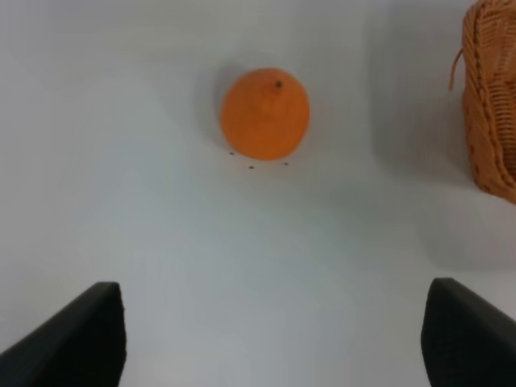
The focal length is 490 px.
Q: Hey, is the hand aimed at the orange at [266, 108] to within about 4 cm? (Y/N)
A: Y.
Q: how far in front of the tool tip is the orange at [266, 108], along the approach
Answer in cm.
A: 30.8 cm ahead.
